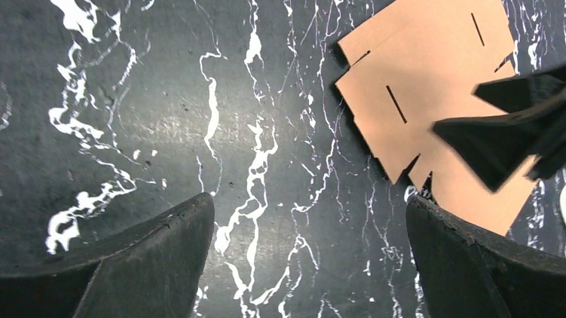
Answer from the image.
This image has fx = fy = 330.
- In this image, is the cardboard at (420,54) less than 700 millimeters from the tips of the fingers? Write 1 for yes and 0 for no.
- 1
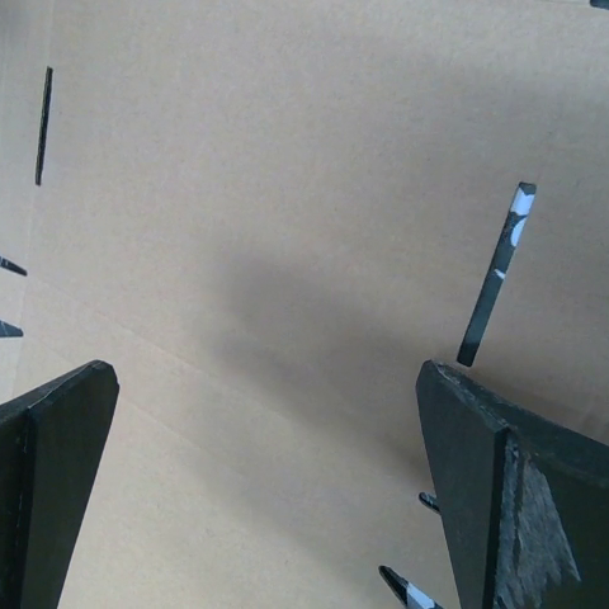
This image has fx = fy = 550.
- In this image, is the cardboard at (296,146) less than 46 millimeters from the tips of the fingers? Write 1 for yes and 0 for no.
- 0
